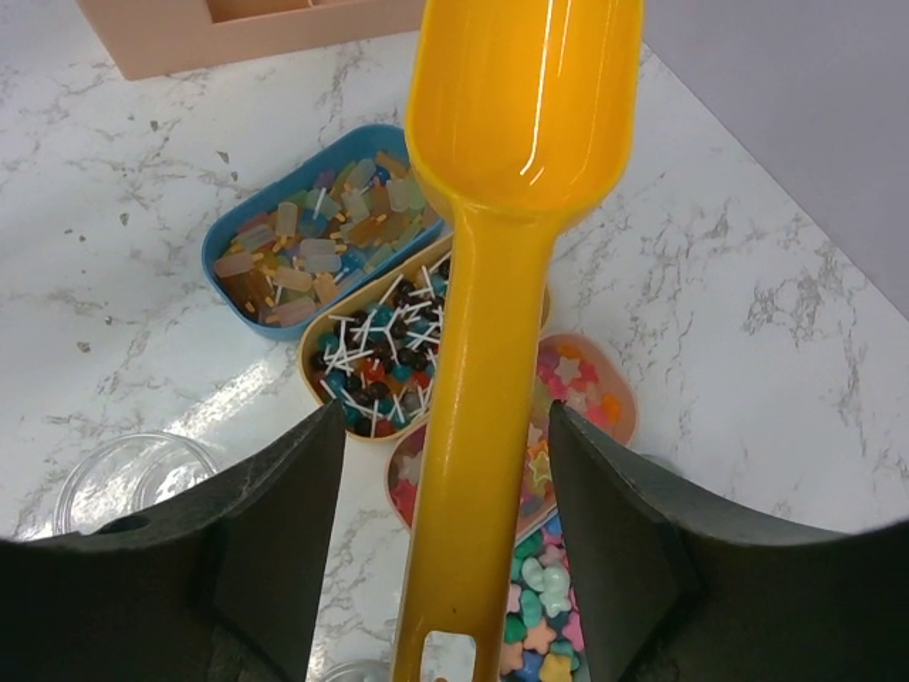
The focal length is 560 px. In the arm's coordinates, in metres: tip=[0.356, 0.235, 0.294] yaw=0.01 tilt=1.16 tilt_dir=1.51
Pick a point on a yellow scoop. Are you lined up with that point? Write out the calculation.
Yellow scoop: pixel (521, 110)
Going straight down, the gripper lands at: (445, 419)
Gap right in the picture ~ 0.022 m
Gap up in the picture ~ 0.089 m
Picture right, in the arm's axes = (cos(yaw), sin(yaw)) = (cos(0.01), sin(0.01)) = (1.000, 0.010)
Picture up, in the arm's axes = (-sin(yaw), cos(yaw)) = (-0.010, 1.000)
Move = gap right * picture right + gap up * picture up = 0.022 * (1.000, 0.010) + 0.089 * (-0.010, 1.000) = (0.021, 0.089) m
Target = tip + move = (0.356, 0.235) + (0.021, 0.089) = (0.377, 0.324) m
Distance to move = sqrt(0.021**2 + 0.089**2) = 0.091 m
Lined up (within 0.02 m)? 0.091 >= 0.02, so no
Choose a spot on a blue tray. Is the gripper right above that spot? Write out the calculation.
Blue tray: pixel (367, 141)
Going straight down, the gripper lands at: (445, 419)
Gap right in the picture ~ -0.028 m
Gap up in the picture ~ 0.256 m
Picture right, in the arm's axes = (cos(yaw), sin(yaw)) = (cos(0.01), sin(0.01)) = (1.000, 0.010)
Picture up, in the arm's axes = (-sin(yaw), cos(yaw)) = (-0.010, 1.000)
Move = gap right * picture right + gap up * picture up = -0.028 * (1.000, 0.010) + 0.256 * (-0.010, 1.000) = (-0.031, 0.256) m
Target = tip + move = (0.356, 0.235) + (-0.031, 0.256) = (0.325, 0.491) m
Distance to move = sqrt((-0.031)**2 + 0.256**2) = 0.258 m
Lined up (within 0.02 m)? 0.258 >= 0.02, so no
